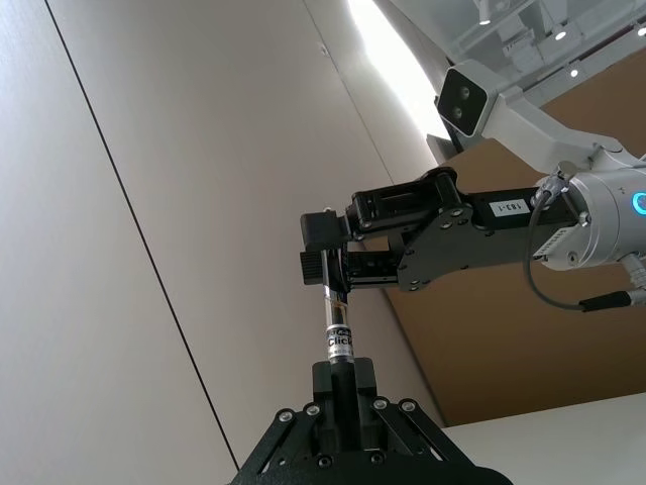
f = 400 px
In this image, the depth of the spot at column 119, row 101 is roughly 631 millimetres.
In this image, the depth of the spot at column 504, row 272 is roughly 910 millimetres.
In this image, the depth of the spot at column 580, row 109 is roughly 766 millimetres.
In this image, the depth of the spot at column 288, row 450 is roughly 142 millimetres.
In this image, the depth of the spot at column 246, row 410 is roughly 599 millimetres.
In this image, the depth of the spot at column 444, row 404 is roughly 1038 millimetres.
